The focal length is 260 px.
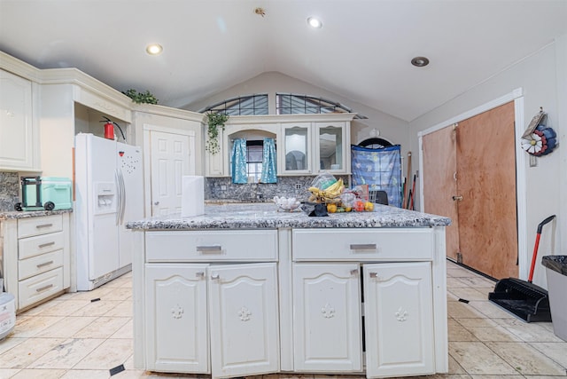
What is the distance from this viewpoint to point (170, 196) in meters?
3.79

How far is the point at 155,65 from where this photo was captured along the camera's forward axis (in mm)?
3301

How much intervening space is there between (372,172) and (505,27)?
8.39ft

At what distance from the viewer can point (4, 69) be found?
2.27m

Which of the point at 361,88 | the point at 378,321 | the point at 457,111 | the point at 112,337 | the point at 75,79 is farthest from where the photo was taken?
the point at 361,88

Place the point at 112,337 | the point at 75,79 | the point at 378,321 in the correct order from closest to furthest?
the point at 378,321, the point at 112,337, the point at 75,79

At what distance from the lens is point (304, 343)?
1312 millimetres

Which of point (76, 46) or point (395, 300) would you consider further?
point (76, 46)

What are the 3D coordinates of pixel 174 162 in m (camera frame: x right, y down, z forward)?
(-1.60, -0.39, 3.84)

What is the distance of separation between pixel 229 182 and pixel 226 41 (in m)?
2.18

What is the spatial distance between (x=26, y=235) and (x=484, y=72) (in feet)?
14.8

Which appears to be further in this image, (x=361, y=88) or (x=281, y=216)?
(x=361, y=88)

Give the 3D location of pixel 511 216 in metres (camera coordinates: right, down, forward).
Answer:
(2.15, 0.25, 2.48)

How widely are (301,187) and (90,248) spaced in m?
3.02

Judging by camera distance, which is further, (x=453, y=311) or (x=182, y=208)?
(x=453, y=311)

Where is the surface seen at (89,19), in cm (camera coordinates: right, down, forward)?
(-180, -157, 245)

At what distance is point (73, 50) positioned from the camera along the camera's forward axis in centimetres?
264

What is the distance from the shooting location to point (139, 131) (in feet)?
11.5

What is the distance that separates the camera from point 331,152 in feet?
14.1

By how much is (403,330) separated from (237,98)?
4.35 m

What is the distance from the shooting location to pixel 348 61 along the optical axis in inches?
135

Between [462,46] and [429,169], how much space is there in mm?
1836

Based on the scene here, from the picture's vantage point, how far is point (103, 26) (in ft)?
8.40
